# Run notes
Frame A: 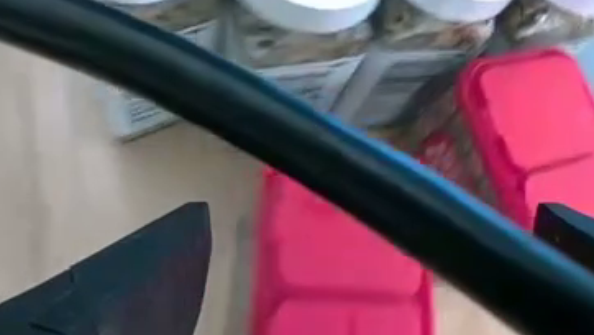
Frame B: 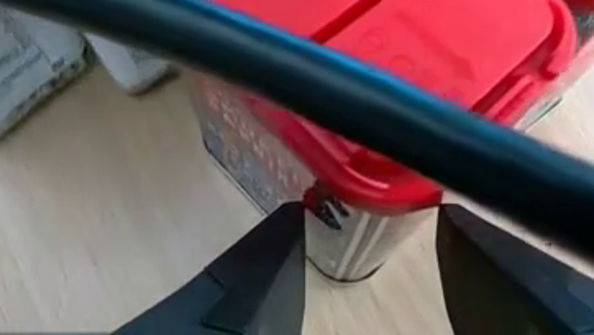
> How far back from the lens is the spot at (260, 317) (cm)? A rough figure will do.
~7 centimeters
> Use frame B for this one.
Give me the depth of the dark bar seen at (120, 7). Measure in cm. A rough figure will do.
~5 centimeters
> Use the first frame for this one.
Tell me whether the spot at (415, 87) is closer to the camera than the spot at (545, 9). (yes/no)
no
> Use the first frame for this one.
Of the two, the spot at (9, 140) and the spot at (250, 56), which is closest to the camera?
the spot at (250, 56)
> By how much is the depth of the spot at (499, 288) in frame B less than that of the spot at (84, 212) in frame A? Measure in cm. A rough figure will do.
18 centimeters
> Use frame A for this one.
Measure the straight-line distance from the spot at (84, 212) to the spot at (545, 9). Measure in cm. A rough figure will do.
~21 centimeters
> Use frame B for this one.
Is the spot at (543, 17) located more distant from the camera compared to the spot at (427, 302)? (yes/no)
no
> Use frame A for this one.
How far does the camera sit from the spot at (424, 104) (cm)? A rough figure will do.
~21 centimeters
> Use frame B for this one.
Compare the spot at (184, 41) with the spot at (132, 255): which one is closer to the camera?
the spot at (184, 41)
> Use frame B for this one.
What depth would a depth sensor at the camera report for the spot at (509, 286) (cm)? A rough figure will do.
~7 centimeters
